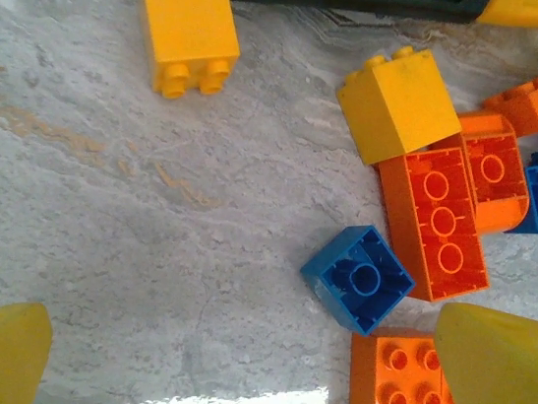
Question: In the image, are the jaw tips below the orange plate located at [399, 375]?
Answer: No.

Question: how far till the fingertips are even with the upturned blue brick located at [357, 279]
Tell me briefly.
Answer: That'd be 6.1 centimetres.

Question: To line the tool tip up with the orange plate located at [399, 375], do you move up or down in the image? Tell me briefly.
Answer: Move the hand down.

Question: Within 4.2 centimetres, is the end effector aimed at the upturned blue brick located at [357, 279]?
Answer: No

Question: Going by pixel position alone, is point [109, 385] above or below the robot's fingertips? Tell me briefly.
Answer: Point [109, 385] appears below the robot's fingertips in the frame.

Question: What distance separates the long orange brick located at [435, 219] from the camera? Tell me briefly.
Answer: Close to 17.4 centimetres.

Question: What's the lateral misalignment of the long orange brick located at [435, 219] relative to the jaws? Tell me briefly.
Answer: 8.8 centimetres to the right, roughly.

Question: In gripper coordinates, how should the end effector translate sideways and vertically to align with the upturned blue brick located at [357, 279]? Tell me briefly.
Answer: Shift 4.9 centimetres to the right and 3.7 centimetres down.

